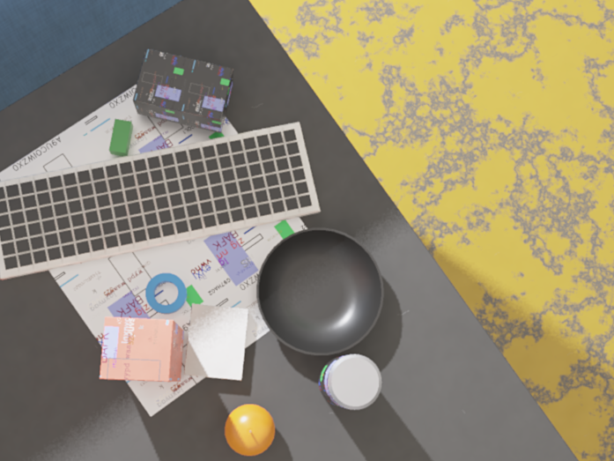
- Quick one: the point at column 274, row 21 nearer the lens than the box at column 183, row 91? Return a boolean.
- False
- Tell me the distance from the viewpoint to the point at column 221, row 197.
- Depth: 116.0 centimeters.
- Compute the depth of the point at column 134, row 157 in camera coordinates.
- Around 115.9 centimeters.
